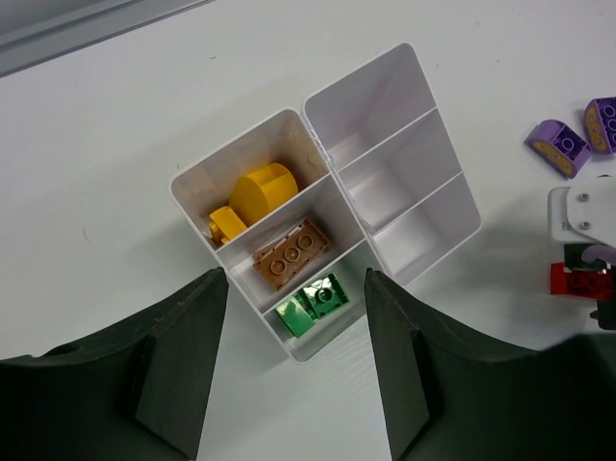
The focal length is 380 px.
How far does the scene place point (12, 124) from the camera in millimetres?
354

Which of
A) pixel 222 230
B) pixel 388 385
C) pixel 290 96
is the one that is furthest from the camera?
pixel 290 96

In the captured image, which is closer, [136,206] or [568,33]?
[136,206]

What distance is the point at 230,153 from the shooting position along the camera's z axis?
0.246 meters

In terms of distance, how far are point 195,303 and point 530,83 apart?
46.1 centimetres

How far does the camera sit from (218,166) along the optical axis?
250 mm

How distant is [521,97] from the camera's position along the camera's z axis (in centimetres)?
42.0

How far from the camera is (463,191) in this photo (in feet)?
1.003

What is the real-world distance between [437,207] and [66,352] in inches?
12.78

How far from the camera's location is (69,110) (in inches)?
14.27

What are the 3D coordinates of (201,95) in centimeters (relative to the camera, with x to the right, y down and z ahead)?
(-10.6, -13.5, 38.0)

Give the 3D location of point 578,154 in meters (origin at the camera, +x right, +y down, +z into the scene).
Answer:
(0.281, -0.079, 0.389)

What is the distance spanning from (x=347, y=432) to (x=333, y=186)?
22.0 cm

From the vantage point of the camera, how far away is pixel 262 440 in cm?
32.6

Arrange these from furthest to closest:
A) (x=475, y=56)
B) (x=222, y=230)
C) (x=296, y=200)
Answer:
(x=475, y=56) > (x=222, y=230) > (x=296, y=200)

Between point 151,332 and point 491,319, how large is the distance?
36.0 cm

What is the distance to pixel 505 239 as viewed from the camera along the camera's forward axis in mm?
385

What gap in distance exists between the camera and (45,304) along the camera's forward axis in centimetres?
32.8

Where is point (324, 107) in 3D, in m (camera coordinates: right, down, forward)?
(0.012, -0.089, 0.273)

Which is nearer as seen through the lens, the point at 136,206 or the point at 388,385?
the point at 388,385

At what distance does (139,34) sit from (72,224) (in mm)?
202

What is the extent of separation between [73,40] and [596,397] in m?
0.485
